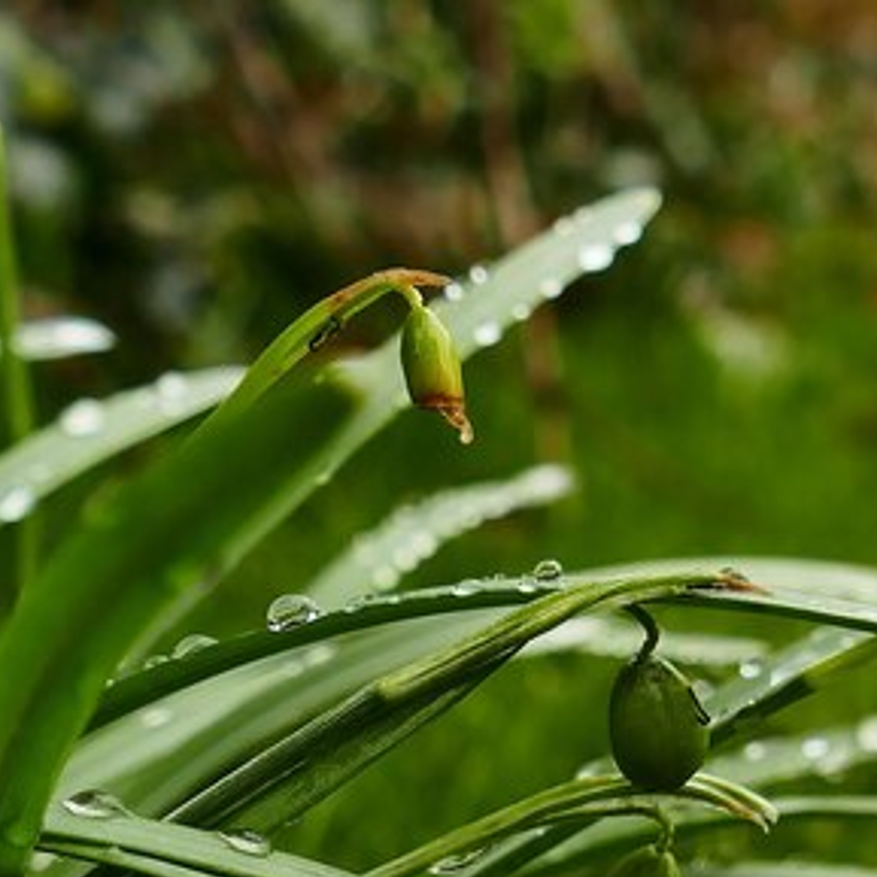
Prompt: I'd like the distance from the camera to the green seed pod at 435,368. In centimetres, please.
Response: Roughly 27.5 centimetres from the viewpoint.

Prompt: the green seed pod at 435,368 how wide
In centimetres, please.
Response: It measures about 0.5 centimetres.

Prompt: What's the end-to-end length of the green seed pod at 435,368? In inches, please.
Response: Around 0.5 inches long.

